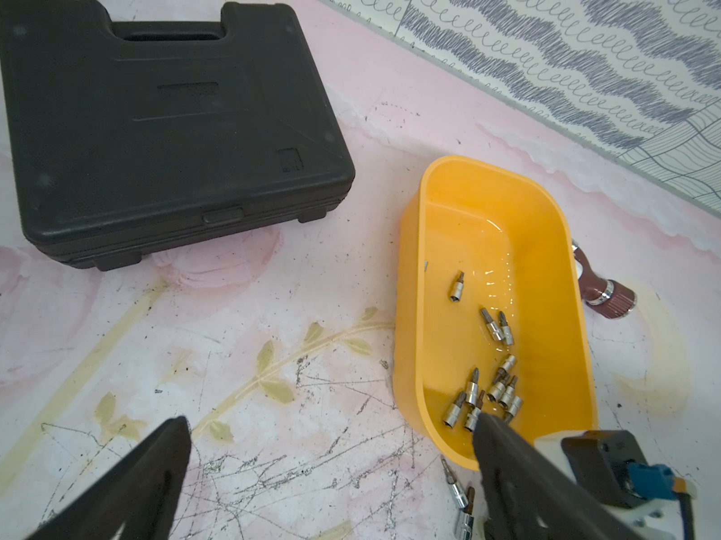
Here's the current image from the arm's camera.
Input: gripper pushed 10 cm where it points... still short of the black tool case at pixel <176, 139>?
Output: yes
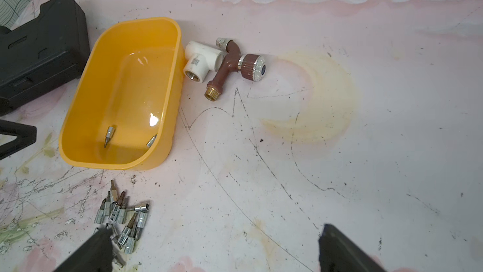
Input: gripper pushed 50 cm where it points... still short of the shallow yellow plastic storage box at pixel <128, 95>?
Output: no
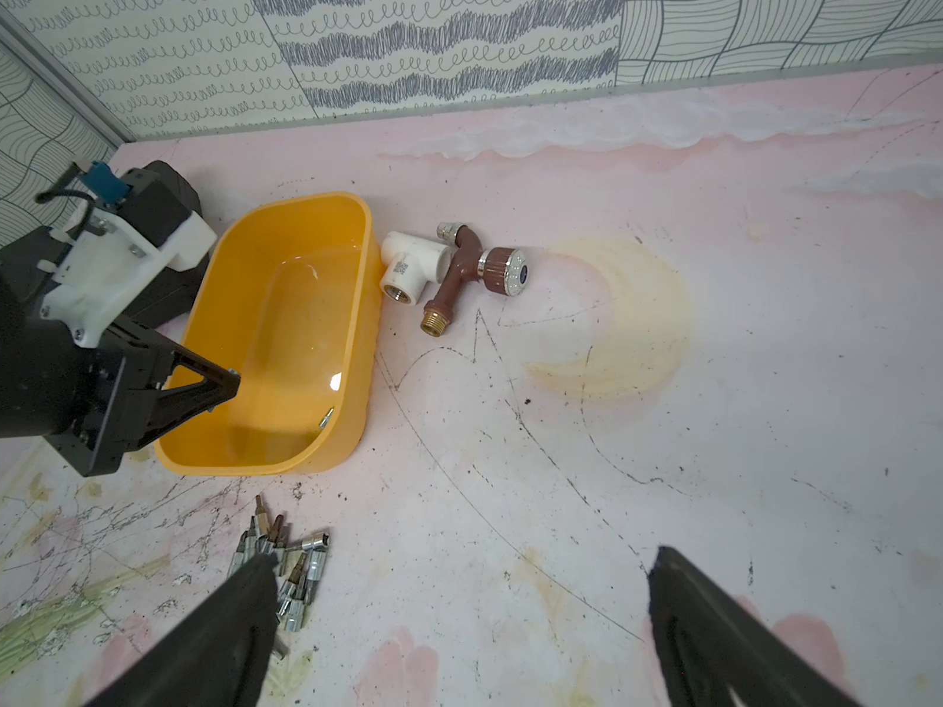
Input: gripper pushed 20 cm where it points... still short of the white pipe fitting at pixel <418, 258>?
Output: yes
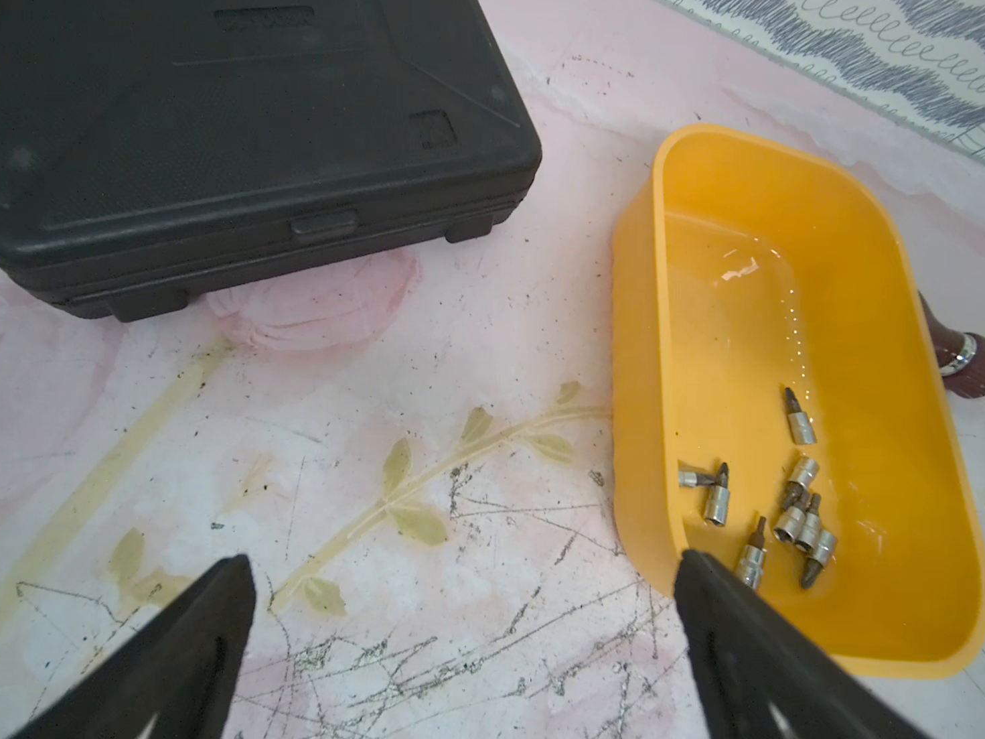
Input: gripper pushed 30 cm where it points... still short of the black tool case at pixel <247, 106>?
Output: no
